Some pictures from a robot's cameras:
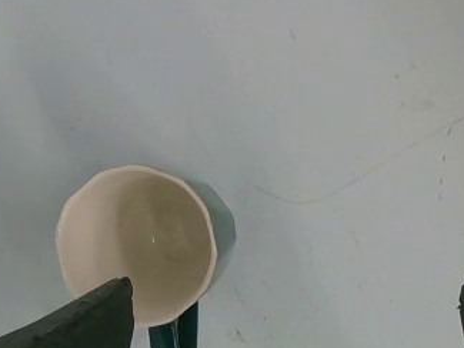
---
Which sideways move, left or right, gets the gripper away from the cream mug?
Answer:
Right.
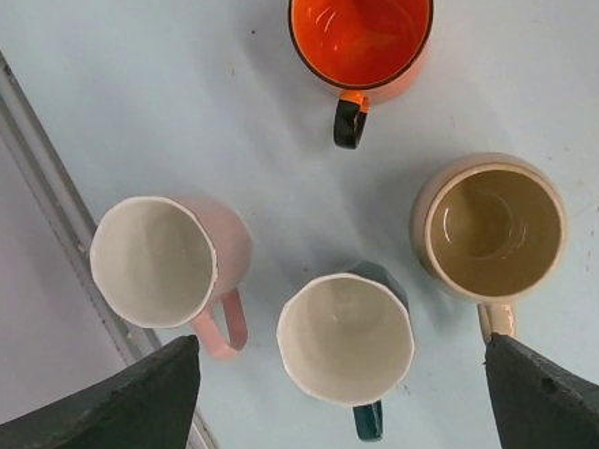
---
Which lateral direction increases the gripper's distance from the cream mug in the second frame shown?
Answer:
Left.
